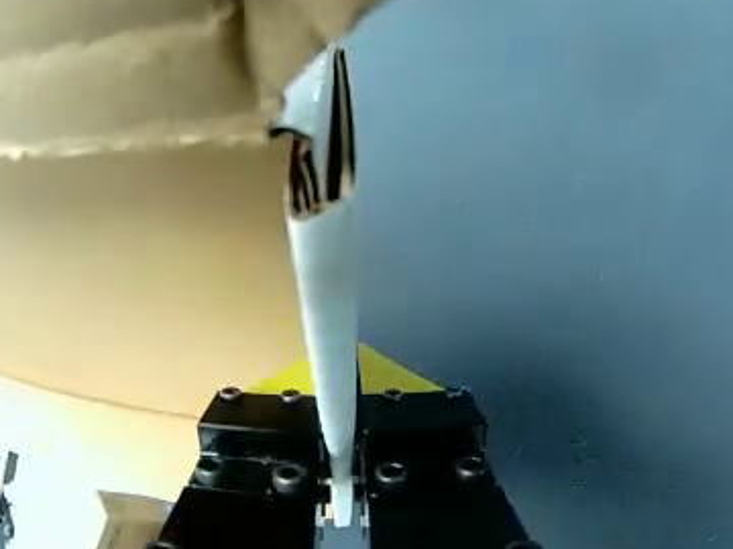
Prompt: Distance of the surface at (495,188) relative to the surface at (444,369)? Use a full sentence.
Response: Measured in 3D, the distance from the surface at (444,369) to the surface at (495,188) is 9.7 cm.

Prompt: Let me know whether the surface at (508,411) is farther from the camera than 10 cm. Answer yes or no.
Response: yes

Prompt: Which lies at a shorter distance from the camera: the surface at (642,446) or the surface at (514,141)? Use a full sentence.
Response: Depth-wise, of the surface at (642,446) and the surface at (514,141), the nearer is the surface at (642,446).

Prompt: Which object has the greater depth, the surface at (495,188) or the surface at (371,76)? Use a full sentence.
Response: Of the surface at (495,188) and the surface at (371,76), the one with the larger depth is the surface at (371,76).

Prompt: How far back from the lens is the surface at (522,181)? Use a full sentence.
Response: From the lens, the surface at (522,181) is about 20.9 cm away.

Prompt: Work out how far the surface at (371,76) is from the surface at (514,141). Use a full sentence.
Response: The surface at (371,76) and the surface at (514,141) are 14.8 cm apart.

